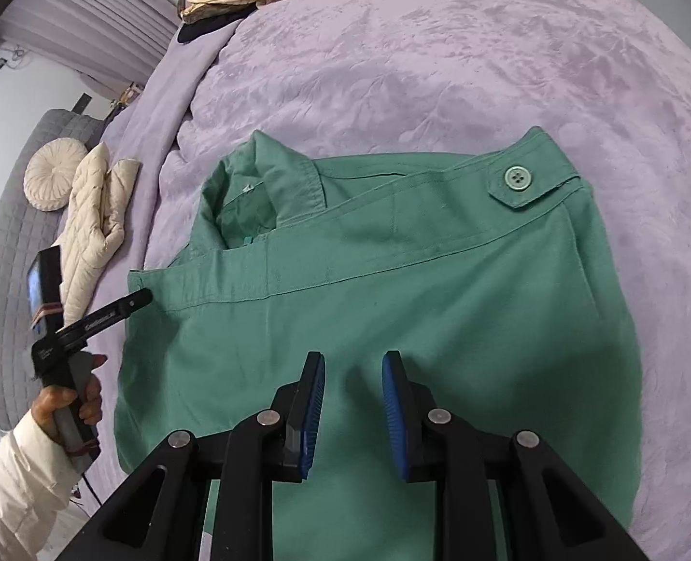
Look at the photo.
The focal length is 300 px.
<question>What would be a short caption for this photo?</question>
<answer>Gripper above green clothing on a bed</answer>
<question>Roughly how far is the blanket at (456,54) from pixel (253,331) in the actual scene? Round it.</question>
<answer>0.31 m</answer>
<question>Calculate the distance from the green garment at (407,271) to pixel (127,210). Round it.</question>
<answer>0.50 m</answer>
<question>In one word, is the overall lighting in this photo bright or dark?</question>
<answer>Bright</answer>
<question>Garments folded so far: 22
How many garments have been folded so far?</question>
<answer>22 garments</answer>
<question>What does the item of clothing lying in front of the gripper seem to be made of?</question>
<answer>It seems to be made of woven fabric, perhaps cotton.</answer>
